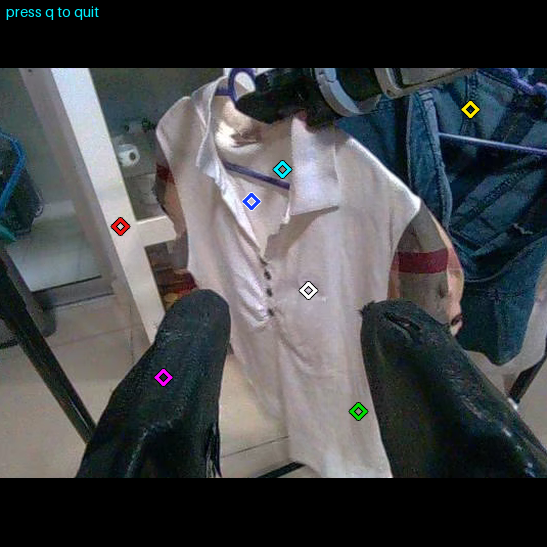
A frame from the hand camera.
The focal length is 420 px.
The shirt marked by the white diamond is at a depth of 0.433m.
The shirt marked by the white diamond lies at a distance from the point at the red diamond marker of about 0.579m.
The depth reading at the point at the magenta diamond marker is 0.066m.
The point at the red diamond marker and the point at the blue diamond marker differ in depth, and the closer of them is the point at the blue diamond marker.
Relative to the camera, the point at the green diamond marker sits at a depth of 0.515m.
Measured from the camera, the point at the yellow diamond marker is 0.451m away.
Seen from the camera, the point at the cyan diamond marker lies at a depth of 0.403m.
